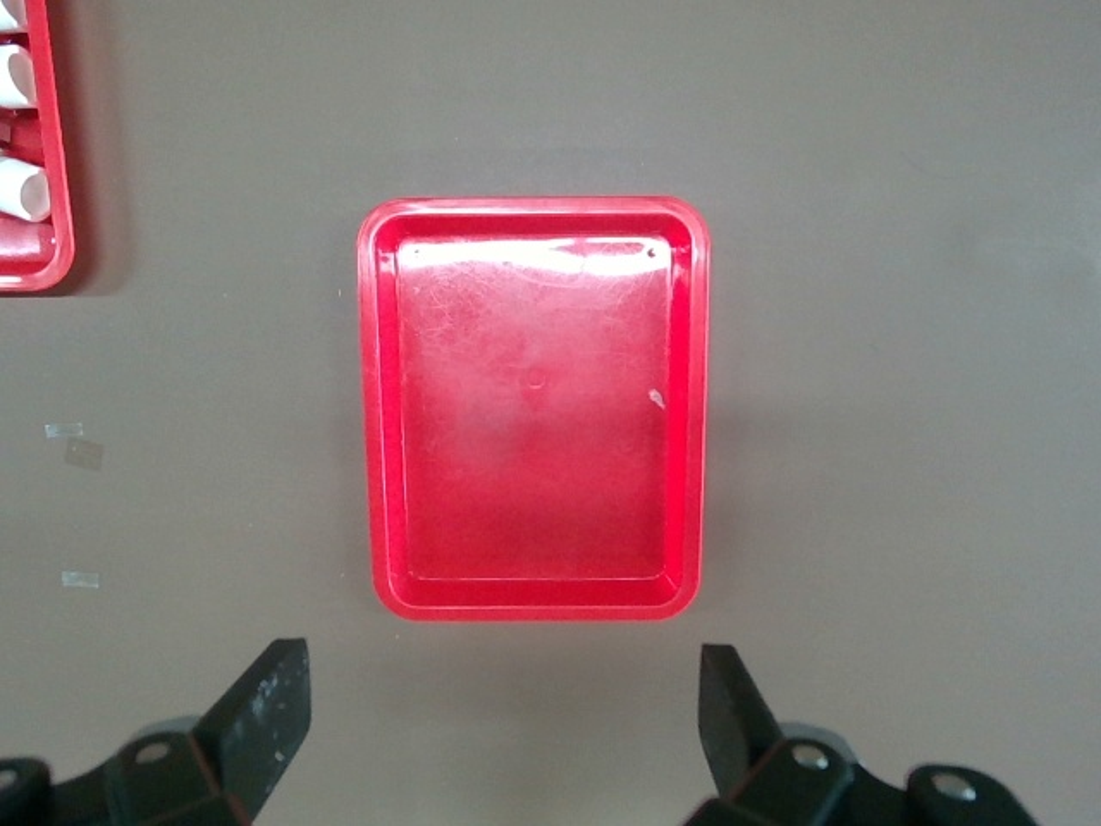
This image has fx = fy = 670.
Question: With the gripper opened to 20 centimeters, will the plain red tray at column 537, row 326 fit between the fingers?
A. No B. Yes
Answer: A.

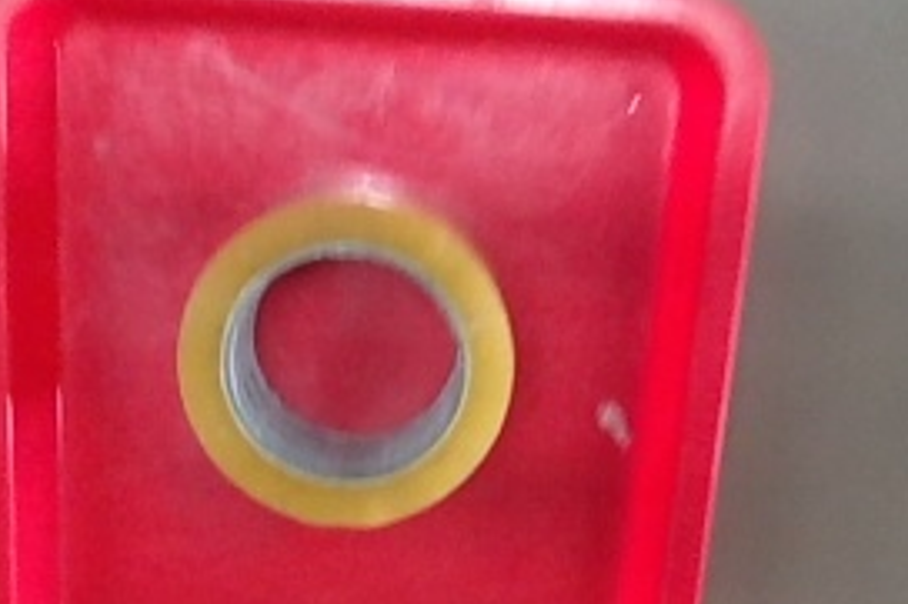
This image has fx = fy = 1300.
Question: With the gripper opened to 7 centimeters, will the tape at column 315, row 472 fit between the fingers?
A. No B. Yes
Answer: A.

